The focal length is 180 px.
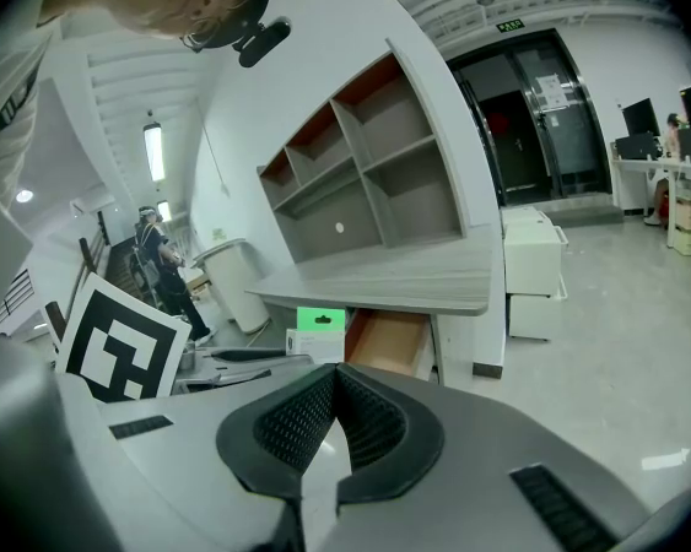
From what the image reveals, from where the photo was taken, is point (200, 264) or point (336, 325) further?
point (200, 264)

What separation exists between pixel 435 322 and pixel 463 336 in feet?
0.833

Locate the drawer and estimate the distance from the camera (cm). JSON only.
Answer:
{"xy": [387, 340], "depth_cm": 37.8}

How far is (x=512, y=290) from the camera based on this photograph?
66.9 cm

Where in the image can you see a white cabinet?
(532, 274)

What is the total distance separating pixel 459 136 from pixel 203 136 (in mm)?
2162

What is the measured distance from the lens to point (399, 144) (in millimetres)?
485

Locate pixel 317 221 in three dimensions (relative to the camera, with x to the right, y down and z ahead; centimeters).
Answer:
(-13.7, -26.5, 87.6)

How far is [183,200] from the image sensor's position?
263.4cm

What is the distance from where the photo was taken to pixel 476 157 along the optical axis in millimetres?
389

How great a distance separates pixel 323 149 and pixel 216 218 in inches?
71.82

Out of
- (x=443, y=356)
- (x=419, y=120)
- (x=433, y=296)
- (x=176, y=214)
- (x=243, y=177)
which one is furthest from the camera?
(x=176, y=214)

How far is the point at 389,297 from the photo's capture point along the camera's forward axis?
0.291m

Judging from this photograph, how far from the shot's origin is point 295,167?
0.663 metres

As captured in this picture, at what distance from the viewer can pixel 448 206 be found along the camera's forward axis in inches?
19.54

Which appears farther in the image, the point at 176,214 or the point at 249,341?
the point at 176,214

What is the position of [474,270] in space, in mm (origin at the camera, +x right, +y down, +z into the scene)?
(205, -8, 262)

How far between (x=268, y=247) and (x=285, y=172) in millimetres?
614

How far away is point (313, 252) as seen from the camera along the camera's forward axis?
99.5cm
